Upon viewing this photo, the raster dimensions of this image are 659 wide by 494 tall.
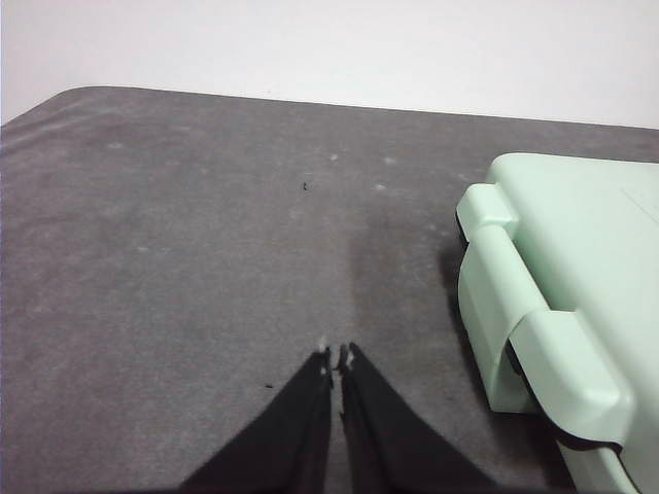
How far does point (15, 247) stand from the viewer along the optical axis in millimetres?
340

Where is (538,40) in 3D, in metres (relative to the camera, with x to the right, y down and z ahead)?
(0.276, -0.285, 0.647)

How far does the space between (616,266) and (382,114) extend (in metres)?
0.494

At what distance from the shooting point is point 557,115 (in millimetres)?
708

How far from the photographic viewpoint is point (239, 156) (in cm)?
50.5

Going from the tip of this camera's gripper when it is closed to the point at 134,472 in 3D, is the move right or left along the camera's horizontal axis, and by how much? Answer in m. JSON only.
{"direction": "left", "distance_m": 0.092}

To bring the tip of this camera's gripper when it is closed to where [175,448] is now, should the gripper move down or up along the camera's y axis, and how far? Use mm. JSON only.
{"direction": "down", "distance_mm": 65}

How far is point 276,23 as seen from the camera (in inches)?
24.81

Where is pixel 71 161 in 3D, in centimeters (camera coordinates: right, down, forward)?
(-26.2, -8.5, 46.3)

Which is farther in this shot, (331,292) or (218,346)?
(331,292)

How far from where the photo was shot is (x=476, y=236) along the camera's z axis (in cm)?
27.2

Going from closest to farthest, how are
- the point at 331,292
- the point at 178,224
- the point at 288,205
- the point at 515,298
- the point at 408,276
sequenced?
the point at 515,298 → the point at 331,292 → the point at 408,276 → the point at 178,224 → the point at 288,205

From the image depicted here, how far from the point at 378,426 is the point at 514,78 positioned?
70.0 centimetres

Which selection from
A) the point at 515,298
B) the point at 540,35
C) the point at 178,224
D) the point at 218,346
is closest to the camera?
the point at 515,298

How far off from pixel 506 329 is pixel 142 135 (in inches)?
18.39

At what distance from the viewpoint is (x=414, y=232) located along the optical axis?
0.402m

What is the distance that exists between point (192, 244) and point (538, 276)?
24.7 cm

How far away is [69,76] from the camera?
66.4 centimetres

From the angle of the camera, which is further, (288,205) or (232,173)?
(232,173)

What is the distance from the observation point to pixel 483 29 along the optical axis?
637mm

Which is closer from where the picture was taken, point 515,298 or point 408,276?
point 515,298

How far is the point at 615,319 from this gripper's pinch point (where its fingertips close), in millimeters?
130

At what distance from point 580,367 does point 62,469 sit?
8.76 inches

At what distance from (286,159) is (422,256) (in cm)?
21.4

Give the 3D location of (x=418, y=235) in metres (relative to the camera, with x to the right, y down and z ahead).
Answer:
(0.070, -0.011, 0.399)

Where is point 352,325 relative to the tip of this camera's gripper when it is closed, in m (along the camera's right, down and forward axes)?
(0.009, 0.021, 0.177)

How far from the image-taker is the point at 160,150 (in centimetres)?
50.2
